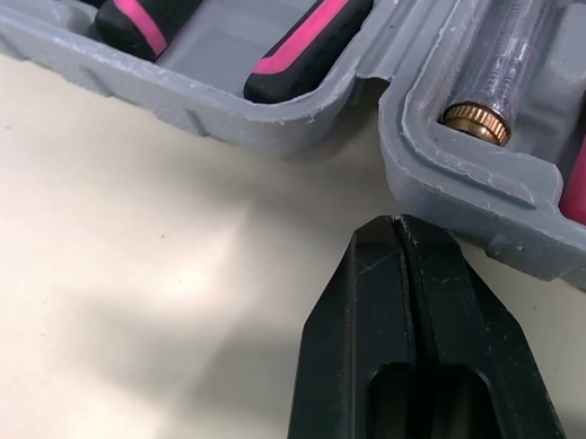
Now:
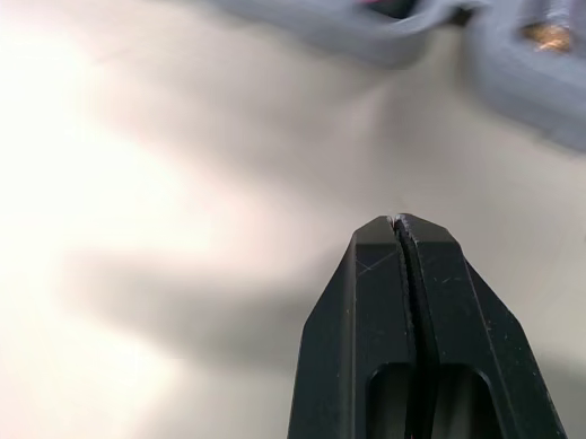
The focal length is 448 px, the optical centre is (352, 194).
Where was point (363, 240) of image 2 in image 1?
on the gripper
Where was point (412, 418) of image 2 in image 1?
on the gripper
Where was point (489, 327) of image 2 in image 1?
on the gripper
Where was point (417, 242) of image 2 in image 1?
on the gripper
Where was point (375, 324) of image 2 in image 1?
on the gripper
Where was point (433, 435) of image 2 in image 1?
on the gripper
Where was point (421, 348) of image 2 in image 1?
on the gripper
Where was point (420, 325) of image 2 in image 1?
on the gripper
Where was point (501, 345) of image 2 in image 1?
on the gripper
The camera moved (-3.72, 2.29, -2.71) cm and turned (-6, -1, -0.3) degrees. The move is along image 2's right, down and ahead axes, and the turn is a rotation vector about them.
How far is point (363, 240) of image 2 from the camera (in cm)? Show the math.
In image 1: it moves with the camera, so can't triangulate
Estimated depth ≈ 7.7 cm
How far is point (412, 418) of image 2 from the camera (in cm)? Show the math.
In image 1: it moves with the camera, so can't triangulate
Estimated depth ≈ 6.2 cm
